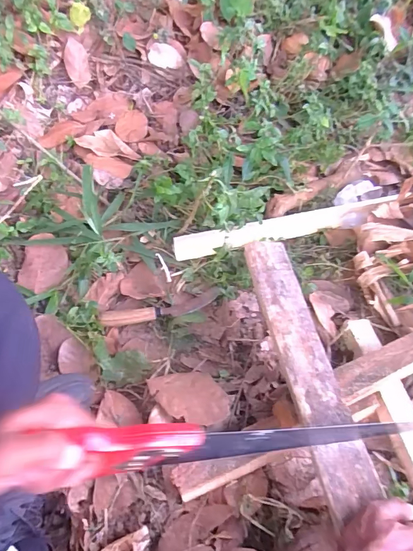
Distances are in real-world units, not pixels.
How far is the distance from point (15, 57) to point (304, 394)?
2.785 feet

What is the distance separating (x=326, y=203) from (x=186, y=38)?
1.815 feet

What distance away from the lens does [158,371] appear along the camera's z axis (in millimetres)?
534

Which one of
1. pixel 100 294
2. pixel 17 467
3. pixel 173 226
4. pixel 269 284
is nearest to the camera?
pixel 17 467

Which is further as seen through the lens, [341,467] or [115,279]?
[115,279]

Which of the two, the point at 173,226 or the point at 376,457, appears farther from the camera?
the point at 173,226

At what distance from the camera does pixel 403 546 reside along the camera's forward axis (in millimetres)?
329

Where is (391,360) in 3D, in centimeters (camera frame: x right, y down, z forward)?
(23.2, 10.7, 48.4)

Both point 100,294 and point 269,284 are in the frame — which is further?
point 100,294

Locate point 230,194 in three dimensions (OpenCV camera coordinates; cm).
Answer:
(3.9, -13.3, 63.6)

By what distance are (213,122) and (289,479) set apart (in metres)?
0.669

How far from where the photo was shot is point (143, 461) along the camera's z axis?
1.047 feet

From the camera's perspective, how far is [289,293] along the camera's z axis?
1.709ft

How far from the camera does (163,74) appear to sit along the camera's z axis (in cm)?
92.7

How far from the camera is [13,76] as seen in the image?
0.794 meters

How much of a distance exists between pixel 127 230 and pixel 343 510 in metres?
0.511

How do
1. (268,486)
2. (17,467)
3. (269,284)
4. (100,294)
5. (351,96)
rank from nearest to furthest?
(17,467)
(268,486)
(269,284)
(100,294)
(351,96)

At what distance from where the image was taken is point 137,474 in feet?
1.512

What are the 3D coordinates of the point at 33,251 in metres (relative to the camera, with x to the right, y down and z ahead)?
(-0.293, -0.041, 0.652)

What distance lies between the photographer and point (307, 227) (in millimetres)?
694

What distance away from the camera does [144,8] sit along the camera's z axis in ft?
3.119

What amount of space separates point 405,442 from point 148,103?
0.813m

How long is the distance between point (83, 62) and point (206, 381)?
0.767 meters
